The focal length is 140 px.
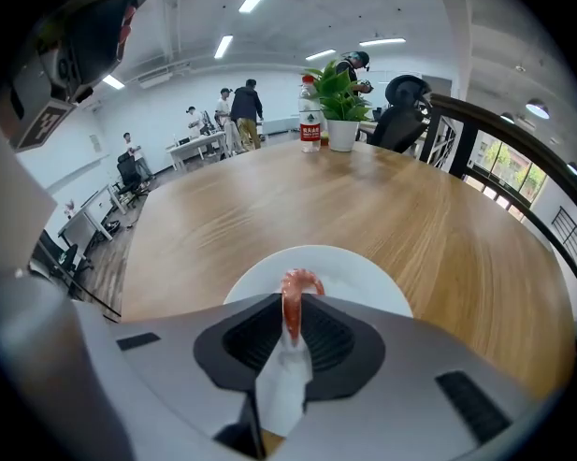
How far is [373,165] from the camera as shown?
322 mm

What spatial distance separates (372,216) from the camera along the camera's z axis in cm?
18.7

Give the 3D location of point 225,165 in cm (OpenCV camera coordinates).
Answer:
(-20.5, -21.0, 41.7)

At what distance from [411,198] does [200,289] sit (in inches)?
13.80

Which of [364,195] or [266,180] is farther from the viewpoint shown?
[266,180]

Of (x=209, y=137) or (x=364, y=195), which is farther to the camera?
(x=209, y=137)

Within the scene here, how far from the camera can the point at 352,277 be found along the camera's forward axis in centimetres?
12.4

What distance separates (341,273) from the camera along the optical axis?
0.419 ft

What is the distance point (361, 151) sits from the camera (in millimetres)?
416

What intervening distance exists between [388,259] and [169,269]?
26.7cm

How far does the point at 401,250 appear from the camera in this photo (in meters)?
0.142

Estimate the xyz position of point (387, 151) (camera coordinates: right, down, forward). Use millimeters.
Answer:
(372, -293, 425)

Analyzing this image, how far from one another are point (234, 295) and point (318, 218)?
0.463 ft

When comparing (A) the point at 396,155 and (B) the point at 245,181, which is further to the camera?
(A) the point at 396,155

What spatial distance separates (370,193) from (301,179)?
0.140 m

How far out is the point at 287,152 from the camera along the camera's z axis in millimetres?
444

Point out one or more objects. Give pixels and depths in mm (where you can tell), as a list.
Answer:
- small pink shrimp (293,290)
- potted plant (340,108): 320 mm
- white round plate (372,283): 114 mm
- black railing (512,138)

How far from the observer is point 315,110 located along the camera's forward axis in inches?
13.03
